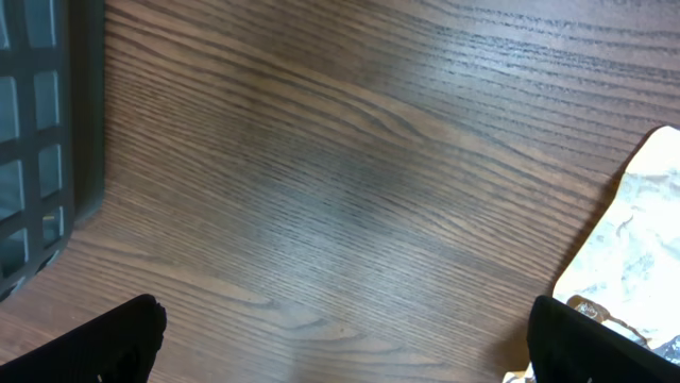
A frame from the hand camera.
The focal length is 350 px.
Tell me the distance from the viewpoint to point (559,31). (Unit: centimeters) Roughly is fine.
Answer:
16
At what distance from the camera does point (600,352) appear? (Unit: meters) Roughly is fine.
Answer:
0.07
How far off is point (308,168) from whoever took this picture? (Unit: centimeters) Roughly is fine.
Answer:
20
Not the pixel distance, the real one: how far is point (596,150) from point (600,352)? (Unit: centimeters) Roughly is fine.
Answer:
15
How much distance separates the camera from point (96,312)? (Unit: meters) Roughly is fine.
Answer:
0.27
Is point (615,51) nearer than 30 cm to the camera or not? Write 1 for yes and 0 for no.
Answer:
1
